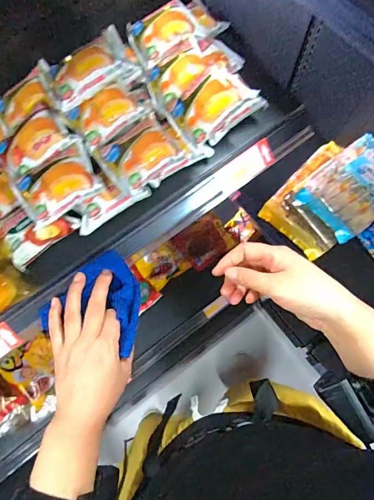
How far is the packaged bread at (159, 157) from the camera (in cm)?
44.2
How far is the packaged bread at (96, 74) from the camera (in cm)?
42.3
